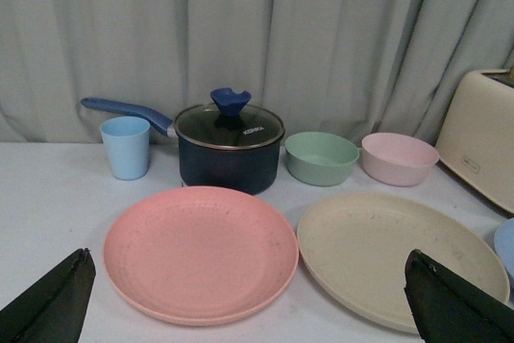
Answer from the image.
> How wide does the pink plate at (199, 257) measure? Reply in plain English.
218 millimeters wide.
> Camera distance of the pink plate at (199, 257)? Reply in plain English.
465 millimeters.
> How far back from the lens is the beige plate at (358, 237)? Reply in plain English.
It's 496 millimeters away.
